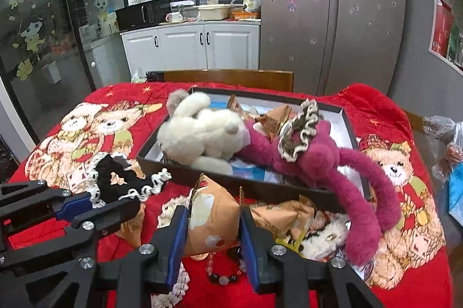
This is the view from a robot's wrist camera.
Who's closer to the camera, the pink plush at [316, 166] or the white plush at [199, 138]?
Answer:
The nearer one is the pink plush.
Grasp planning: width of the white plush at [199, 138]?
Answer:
Best guess: 9.8 centimeters.
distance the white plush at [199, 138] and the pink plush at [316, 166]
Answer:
About 12.7 centimeters.
